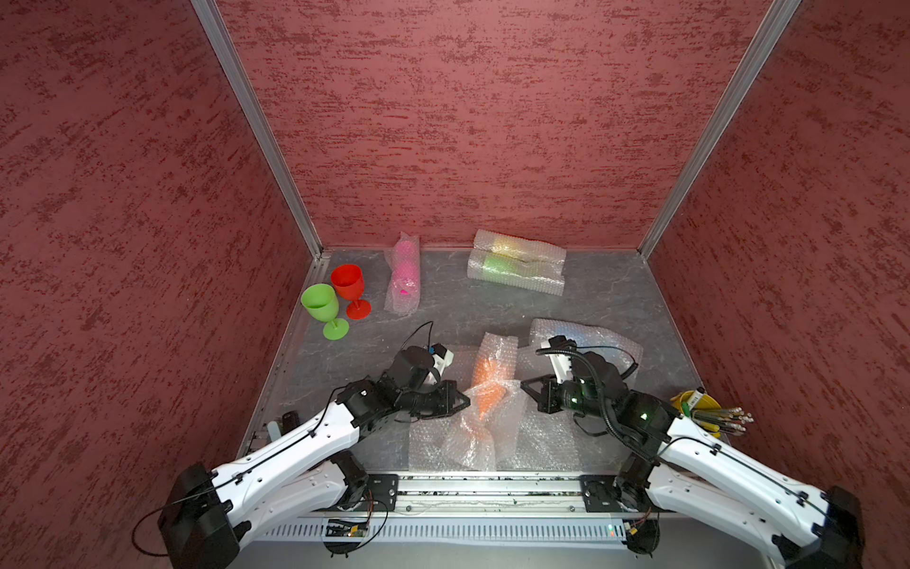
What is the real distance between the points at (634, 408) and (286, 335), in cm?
97.9
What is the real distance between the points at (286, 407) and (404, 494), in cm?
37.7
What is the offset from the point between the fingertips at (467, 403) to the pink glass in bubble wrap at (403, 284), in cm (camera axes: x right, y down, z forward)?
-19.2, -25.9, 28.4
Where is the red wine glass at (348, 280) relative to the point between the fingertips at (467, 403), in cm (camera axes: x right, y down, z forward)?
-33.0, -27.0, 20.6
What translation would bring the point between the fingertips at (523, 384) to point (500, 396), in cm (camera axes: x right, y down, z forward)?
-4.9, 3.0, 0.7
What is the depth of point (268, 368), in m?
0.992
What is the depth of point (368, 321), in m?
1.043
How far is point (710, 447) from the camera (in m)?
0.496
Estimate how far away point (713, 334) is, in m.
0.931
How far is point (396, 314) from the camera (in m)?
1.054
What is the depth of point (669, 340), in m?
1.011
